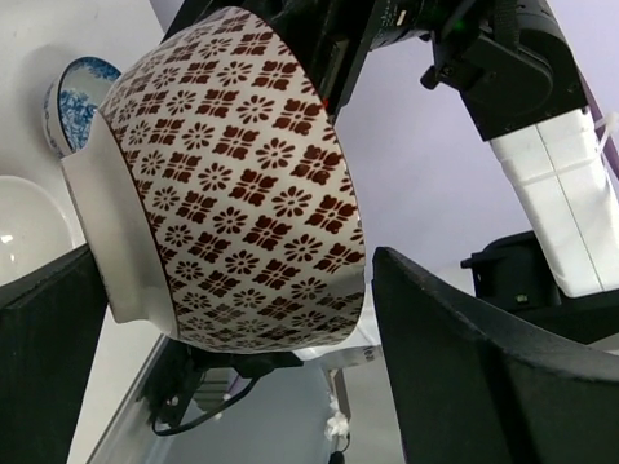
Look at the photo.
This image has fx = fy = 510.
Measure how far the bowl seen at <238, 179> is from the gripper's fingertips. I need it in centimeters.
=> roughly 3.8cm
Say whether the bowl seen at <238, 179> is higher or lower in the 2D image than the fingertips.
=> higher
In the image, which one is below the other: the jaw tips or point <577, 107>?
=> the jaw tips
